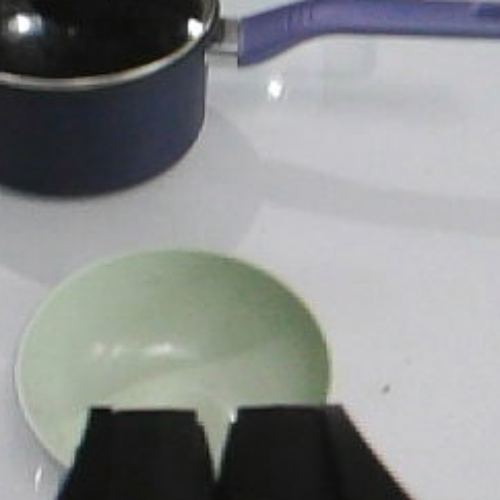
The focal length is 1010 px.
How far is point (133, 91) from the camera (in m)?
0.532
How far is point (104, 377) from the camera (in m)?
0.493
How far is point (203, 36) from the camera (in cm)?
55.4
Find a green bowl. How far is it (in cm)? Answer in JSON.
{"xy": [197, 331], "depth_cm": 50.4}
